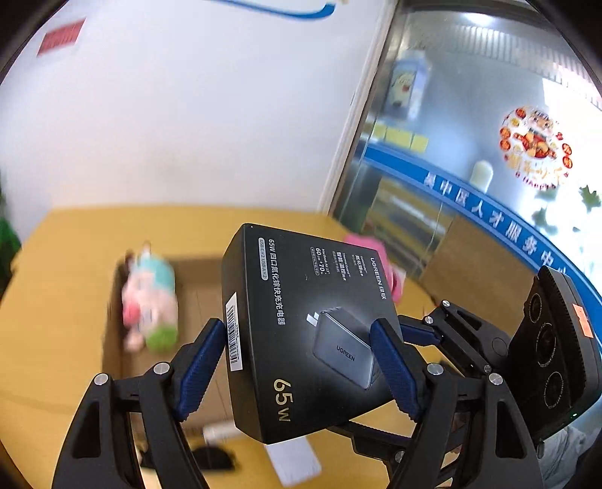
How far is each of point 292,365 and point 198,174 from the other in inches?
35.34

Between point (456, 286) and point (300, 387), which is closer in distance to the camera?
point (300, 387)

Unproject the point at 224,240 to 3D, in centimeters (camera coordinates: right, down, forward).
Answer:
(-23.6, -6.0, 71.5)

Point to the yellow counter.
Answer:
(57, 301)

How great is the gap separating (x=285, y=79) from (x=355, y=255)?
0.912 m

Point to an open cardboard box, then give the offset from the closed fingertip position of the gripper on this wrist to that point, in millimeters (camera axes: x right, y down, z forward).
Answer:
(196, 301), offset (-220, 58, 333)

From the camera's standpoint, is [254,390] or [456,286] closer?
[254,390]

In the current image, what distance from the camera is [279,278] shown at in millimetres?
120

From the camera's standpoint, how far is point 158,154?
2.240ft

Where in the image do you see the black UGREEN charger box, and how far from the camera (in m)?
[309, 324], 0.115 m

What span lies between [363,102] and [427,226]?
0.676 m

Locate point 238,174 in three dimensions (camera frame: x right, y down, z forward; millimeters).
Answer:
(-245, -351, 893)

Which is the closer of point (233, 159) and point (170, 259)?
point (170, 259)

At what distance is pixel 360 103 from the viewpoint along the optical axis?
0.910 m

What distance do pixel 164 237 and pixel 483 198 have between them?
41.95 inches

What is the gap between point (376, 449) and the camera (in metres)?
0.091

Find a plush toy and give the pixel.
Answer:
(151, 301)

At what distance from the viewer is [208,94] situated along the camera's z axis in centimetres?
63.6

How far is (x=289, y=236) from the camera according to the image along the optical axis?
5.35 inches

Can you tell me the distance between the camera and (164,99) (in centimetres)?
57.0

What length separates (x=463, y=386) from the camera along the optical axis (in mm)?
68
